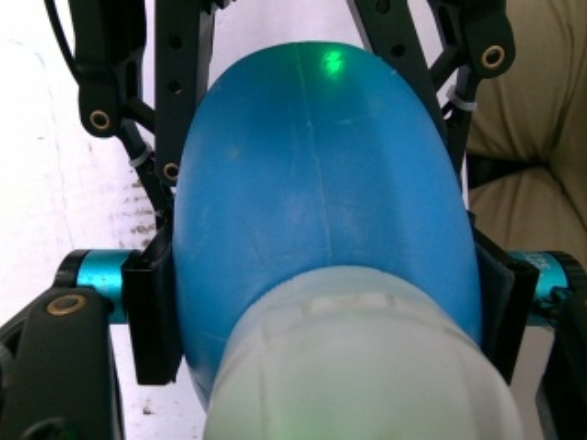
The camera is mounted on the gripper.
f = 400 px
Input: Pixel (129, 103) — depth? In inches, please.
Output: around 4.6 inches
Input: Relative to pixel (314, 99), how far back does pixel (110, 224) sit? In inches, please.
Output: around 9.1 inches
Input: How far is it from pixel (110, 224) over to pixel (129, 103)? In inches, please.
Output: around 8.0 inches
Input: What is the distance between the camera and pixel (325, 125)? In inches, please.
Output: around 2.6 inches
